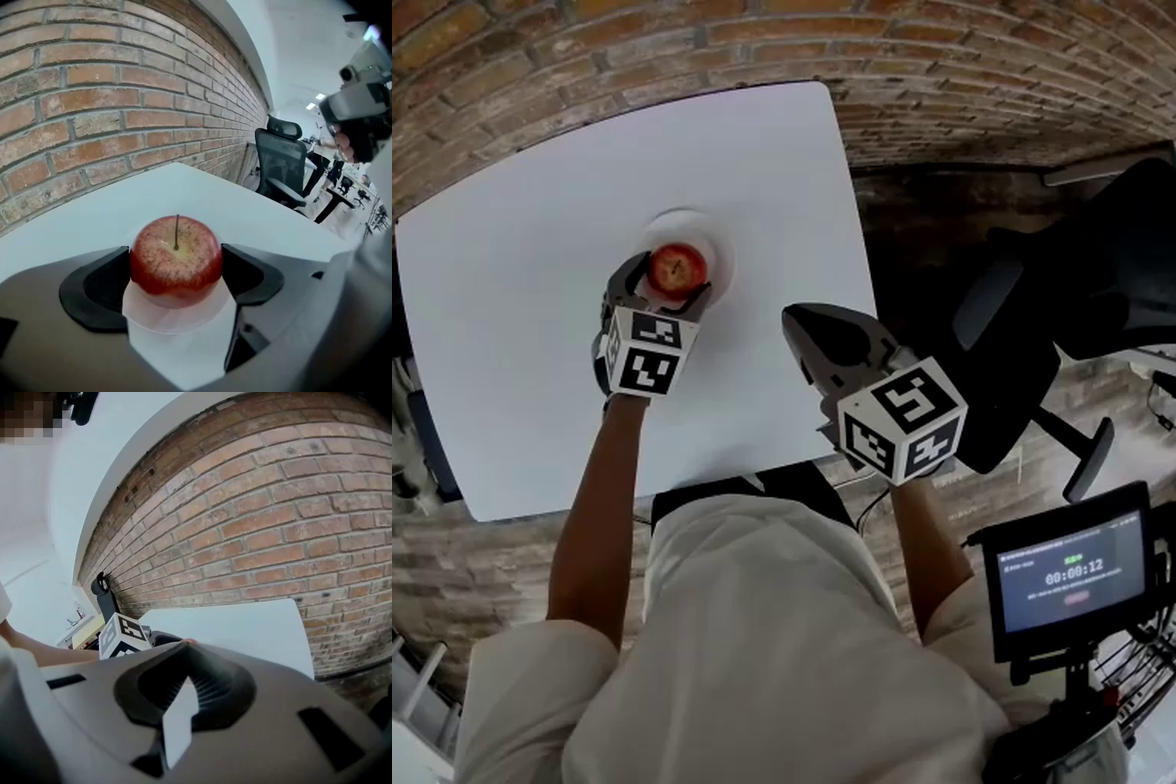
<question>Guess how far the apple near (176, 259) is from the lens.</question>
<answer>7.6cm</answer>
<question>Find the distance between the surface at (161, 111) and the camera.</question>
<answer>28.4cm</answer>
<question>i need the depth for the surface at (223, 186)</question>
<answer>31.0cm</answer>
<question>So how far away from us is the surface at (128, 224) in this picture?</question>
<answer>17.5cm</answer>
<question>I need to know which is nearer the camera, the surface at (122, 161) or the surface at (84, 242).</question>
<answer>the surface at (84, 242)</answer>
